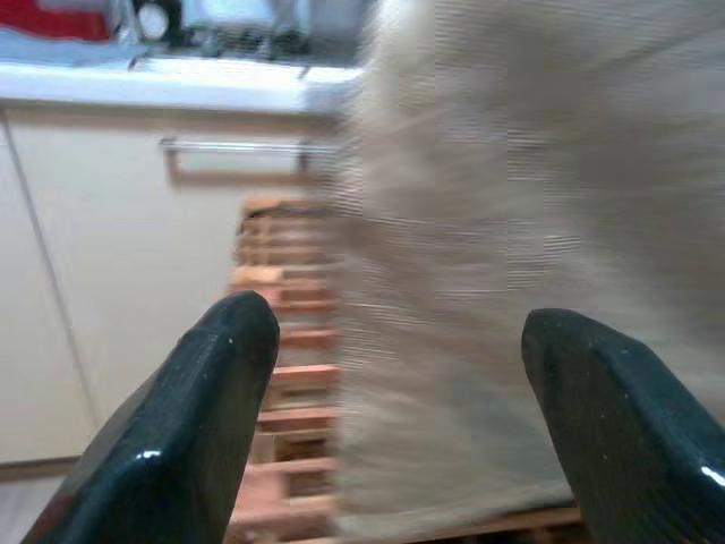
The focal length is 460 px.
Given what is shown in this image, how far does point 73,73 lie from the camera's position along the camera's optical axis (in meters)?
0.585

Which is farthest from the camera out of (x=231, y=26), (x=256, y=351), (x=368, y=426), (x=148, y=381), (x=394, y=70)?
(x=231, y=26)

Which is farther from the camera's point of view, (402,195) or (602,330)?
(402,195)

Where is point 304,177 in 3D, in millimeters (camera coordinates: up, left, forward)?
(141, 96, 682)

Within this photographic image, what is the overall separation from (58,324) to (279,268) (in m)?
0.485

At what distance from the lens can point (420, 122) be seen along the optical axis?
13.2 cm

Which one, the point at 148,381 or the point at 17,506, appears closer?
the point at 148,381

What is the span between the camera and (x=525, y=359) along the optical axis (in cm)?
10.3

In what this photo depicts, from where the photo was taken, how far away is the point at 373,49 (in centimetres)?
12.8

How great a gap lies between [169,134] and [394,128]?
58.7 centimetres

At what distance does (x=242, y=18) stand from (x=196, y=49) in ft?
0.347

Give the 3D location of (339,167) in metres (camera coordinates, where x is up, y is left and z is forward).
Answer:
(0.031, 0.009, 0.136)

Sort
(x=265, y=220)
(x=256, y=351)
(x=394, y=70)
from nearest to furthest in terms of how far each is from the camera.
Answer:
1. (x=256, y=351)
2. (x=394, y=70)
3. (x=265, y=220)

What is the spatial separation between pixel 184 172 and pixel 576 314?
2.165ft

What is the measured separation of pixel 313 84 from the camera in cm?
62.2

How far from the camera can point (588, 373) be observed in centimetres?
7.5

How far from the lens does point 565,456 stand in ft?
0.276

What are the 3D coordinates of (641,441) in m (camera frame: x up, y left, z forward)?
(-0.023, -0.037, 0.062)

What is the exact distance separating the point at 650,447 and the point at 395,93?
0.347 feet

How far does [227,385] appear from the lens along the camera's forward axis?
0.070 meters

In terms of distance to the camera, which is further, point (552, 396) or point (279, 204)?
point (279, 204)

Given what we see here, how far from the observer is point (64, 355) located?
77.6 cm
